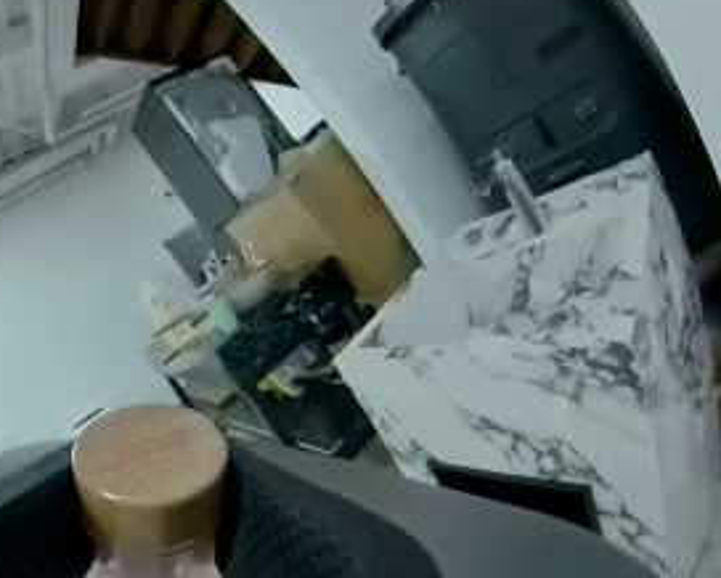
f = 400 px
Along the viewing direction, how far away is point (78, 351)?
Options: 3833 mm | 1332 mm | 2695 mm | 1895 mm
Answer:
2695 mm
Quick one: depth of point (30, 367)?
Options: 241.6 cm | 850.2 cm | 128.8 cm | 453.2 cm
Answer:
241.6 cm
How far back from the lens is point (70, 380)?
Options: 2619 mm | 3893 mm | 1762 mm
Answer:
2619 mm
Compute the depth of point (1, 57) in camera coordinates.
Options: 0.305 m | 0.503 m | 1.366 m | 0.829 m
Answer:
1.366 m
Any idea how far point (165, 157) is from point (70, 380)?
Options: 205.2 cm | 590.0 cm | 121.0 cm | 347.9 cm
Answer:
205.2 cm
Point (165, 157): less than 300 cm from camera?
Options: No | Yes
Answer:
Yes
